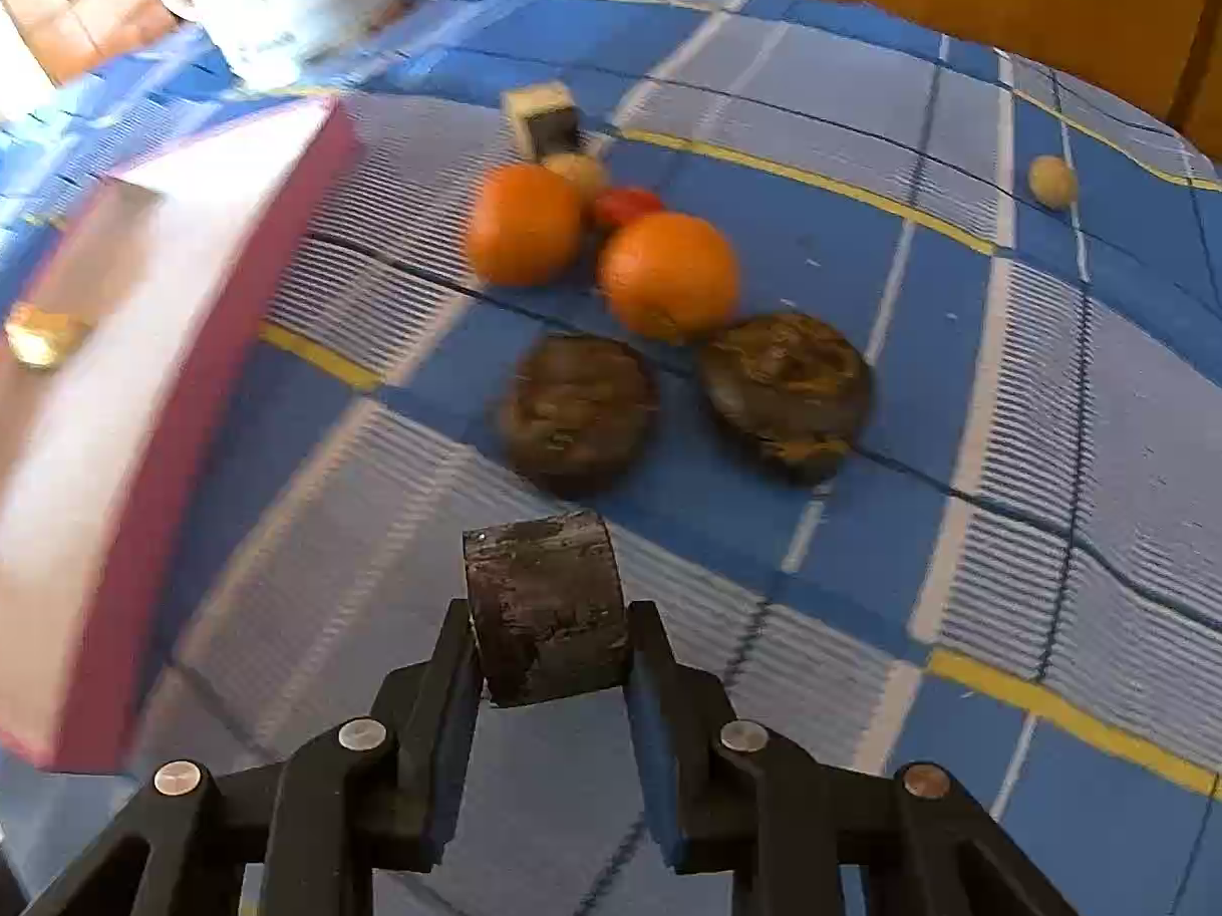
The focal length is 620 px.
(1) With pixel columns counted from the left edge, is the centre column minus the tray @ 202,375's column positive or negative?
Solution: positive
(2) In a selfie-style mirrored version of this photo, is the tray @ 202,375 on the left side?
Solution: no
